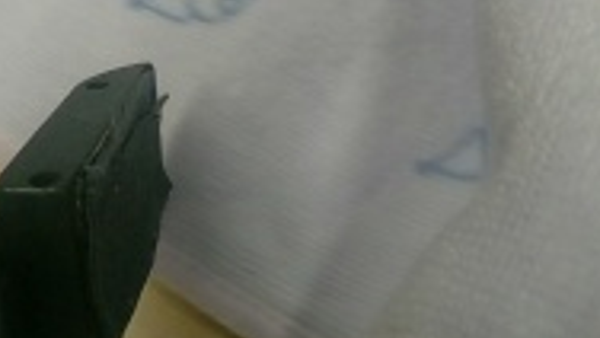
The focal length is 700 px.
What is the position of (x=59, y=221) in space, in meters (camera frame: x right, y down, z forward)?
(-0.025, 0.005, 0.071)

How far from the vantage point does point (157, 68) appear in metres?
0.112

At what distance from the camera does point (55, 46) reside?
0.114 m

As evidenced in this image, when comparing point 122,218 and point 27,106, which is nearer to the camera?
point 122,218

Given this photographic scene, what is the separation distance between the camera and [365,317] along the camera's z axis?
0.095m

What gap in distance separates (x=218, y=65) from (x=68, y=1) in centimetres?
3.0

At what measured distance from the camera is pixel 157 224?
0.096m

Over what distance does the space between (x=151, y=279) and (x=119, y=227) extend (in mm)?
18

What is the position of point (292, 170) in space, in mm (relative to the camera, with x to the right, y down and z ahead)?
(-1, 0, 102)

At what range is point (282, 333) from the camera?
9.4cm

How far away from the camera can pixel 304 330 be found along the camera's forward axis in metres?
0.094

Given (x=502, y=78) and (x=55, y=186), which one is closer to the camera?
(x=55, y=186)

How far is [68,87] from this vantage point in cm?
11.0

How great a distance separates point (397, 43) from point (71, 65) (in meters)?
0.053

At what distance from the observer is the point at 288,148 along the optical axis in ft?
0.339

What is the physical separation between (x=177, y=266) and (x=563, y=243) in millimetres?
51

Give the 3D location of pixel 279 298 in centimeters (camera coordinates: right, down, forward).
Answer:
(-0.3, 1.8, 9.6)

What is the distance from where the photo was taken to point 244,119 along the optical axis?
4.17 inches
